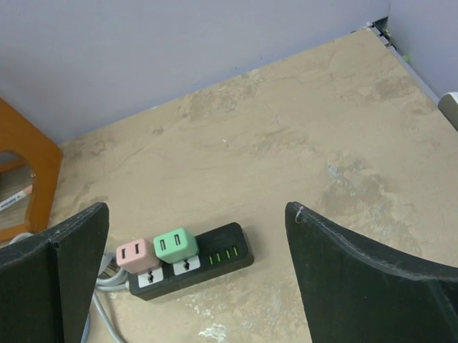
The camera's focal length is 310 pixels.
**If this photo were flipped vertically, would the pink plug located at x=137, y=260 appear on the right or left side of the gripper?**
left

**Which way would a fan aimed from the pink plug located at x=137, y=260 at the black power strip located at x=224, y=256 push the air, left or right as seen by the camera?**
right

